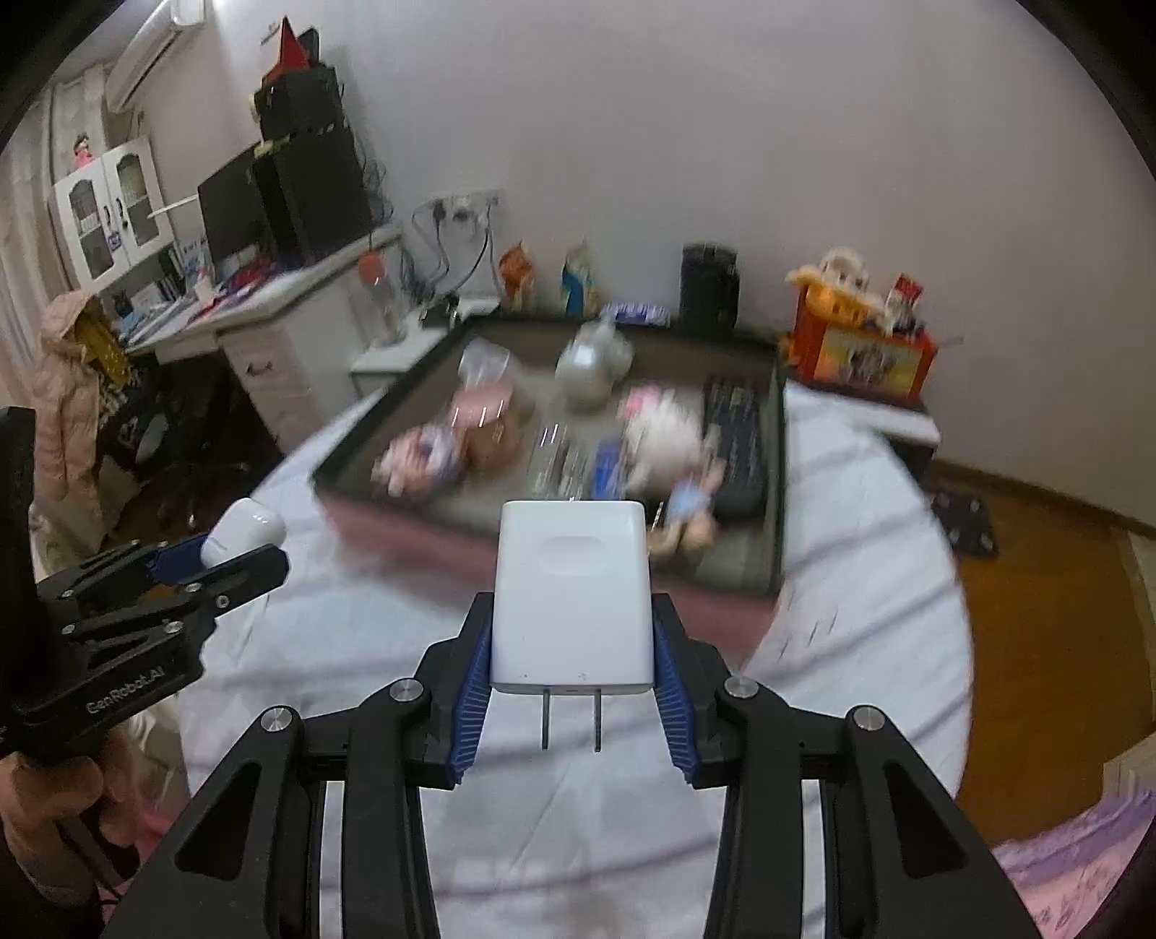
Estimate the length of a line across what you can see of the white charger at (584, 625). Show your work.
Actual size ≈ 3.9 cm
Edge pixels: (493, 625), (652, 625)
Size in pixels = 652 - 493 = 159 px
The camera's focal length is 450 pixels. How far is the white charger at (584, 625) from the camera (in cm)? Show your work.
Distance from the camera = focal length · actual size / size in pixels = 450 · 3.9 / 159 = 11.0 cm
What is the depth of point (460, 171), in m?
0.960
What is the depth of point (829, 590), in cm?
22.6
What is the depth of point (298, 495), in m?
0.327
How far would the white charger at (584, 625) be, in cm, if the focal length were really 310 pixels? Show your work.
Distance from the camera = focal length · actual size / size in pixels = 310 · 3.9 / 159 = 7.6 cm
